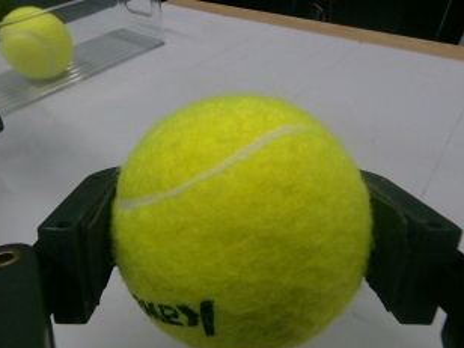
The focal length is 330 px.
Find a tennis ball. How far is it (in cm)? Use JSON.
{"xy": [33, 38], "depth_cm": 28.8}
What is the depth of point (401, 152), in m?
0.227
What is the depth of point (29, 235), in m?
0.192
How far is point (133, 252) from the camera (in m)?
0.055
